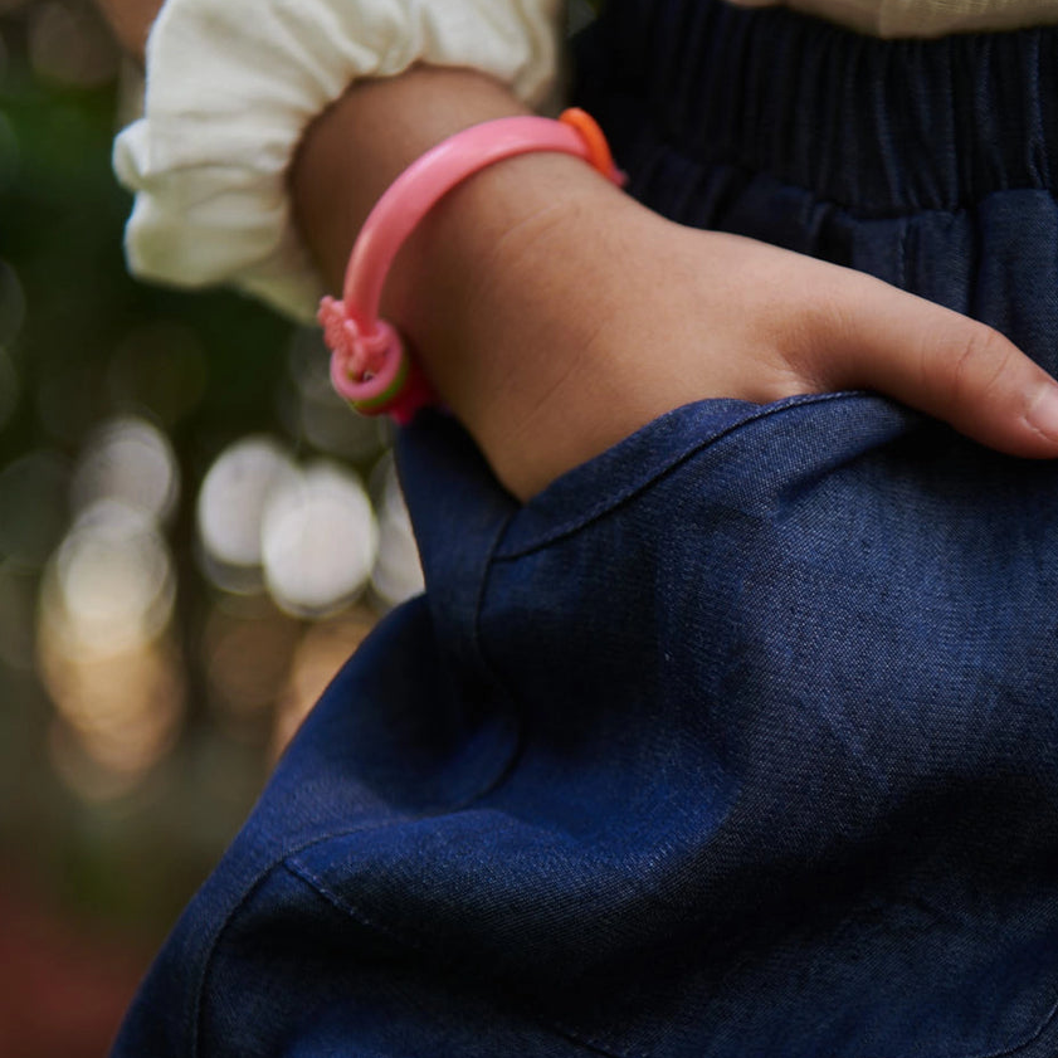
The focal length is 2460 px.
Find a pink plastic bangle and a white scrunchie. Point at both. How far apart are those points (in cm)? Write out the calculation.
Pink plastic bangle: pixel (393, 224), depth ≈ 40.9 cm
White scrunchie: pixel (301, 63), depth ≈ 42.2 cm
Difference in the image plane ≈ 3.5 cm
Depth difference = 42.2 − 40.9 = 1.3 cm
Distance = √(difference in the image plane² + depth difference²) = √(3.5² + 1.3²) = 3.7 cm
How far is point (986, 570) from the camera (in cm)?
38.2
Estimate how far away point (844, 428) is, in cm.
38.0
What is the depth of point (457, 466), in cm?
42.6
